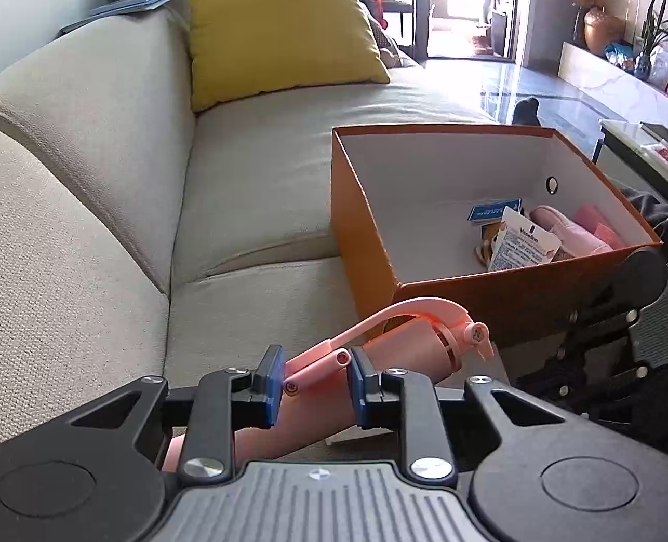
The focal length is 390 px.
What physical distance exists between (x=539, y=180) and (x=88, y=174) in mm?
544

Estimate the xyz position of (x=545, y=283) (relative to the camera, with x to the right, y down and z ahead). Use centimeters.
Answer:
(16.3, 1.0, 26.7)

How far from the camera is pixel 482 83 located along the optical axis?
2.130 metres

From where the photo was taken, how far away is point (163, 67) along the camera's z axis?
0.616 m

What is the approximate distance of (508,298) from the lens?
0.271 metres

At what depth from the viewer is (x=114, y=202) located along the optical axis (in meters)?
0.363

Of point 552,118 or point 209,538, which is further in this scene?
point 552,118

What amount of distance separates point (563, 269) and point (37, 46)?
918mm

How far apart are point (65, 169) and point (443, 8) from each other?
3.411m

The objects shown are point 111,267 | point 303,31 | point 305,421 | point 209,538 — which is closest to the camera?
point 209,538

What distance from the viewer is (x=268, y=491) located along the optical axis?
0.056 meters

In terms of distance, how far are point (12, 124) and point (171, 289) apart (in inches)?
10.44

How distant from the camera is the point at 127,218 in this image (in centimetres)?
37.9

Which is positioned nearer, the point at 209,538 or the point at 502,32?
the point at 209,538

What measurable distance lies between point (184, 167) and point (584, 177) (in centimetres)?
58.2

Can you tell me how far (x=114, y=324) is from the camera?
0.296 metres

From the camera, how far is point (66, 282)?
10.01 inches

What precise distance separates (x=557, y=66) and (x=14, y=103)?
3.277 metres

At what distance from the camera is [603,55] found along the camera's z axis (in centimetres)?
189.3

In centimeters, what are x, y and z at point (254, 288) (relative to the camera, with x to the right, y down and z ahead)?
(-8.3, 1.8, 39.9)

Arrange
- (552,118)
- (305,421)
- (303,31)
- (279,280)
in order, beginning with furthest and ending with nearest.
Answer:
(552,118)
(303,31)
(279,280)
(305,421)

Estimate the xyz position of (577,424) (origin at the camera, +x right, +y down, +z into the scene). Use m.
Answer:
(0.054, 0.034, 0.069)

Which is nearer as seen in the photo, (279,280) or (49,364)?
(49,364)
